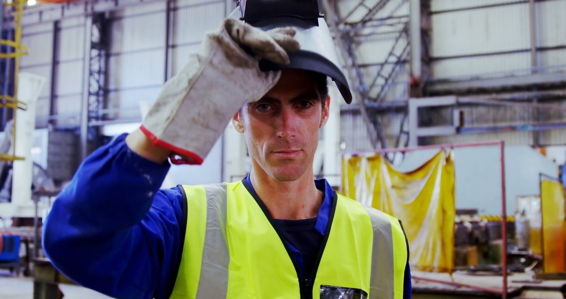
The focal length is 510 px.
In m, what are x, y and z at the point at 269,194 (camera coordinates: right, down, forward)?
(-0.05, 0.16, 1.81)

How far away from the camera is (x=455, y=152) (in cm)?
1199

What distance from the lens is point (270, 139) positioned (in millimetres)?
1552

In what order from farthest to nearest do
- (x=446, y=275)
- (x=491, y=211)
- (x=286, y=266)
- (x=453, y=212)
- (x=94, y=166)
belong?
(x=491, y=211) > (x=446, y=275) > (x=453, y=212) > (x=286, y=266) > (x=94, y=166)

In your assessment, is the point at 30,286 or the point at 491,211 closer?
the point at 30,286

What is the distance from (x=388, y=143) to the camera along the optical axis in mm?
16031

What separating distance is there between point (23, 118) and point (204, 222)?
12510 mm

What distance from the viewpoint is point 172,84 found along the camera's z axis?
3.43 feet

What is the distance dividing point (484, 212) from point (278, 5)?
36.6 ft

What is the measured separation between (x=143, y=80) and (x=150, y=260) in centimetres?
1853

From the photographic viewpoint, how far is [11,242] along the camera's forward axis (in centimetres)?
1040

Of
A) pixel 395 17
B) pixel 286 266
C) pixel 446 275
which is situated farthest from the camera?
pixel 395 17

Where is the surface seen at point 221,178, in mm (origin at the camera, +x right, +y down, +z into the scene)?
(-1849, 874, 15414)

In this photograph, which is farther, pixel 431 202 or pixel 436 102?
pixel 436 102

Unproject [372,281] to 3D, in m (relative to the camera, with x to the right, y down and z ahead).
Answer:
(0.31, 0.46, 1.78)

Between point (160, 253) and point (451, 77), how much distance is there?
49.0 ft

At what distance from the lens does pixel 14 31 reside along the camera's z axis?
70.5 ft

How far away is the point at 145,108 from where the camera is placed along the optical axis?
1223 centimetres

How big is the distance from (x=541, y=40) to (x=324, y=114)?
14578 millimetres

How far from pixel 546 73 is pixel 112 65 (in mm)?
14961

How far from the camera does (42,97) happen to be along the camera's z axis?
68.7ft

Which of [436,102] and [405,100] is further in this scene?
[405,100]

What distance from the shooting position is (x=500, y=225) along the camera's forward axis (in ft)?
35.4
